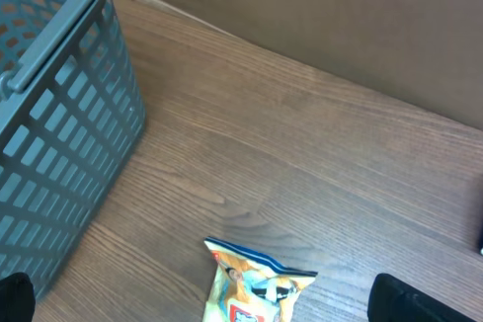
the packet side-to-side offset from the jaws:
6.9 cm to the right
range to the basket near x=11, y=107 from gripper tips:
19.5 cm
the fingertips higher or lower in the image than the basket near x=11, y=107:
lower
